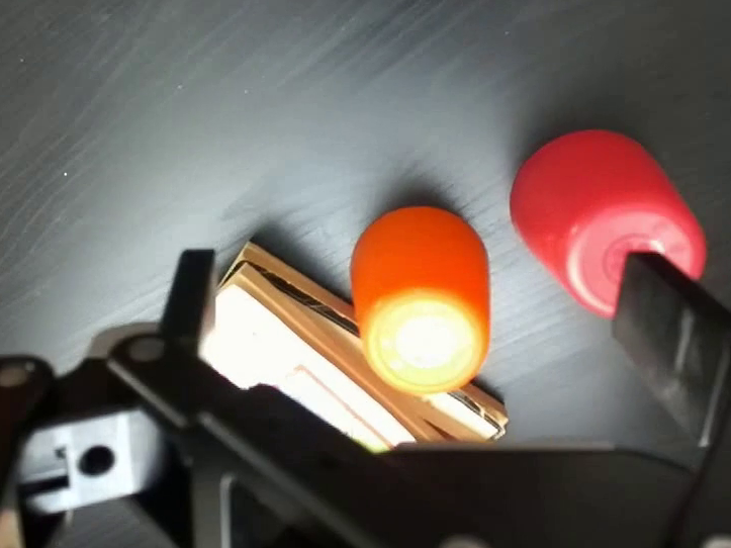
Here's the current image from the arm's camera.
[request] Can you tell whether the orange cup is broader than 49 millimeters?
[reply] Yes
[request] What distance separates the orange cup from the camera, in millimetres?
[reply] From the lens, the orange cup is about 344 millimeters away.
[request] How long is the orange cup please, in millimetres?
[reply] Measured along its longest side, the orange cup is about 98 millimeters.
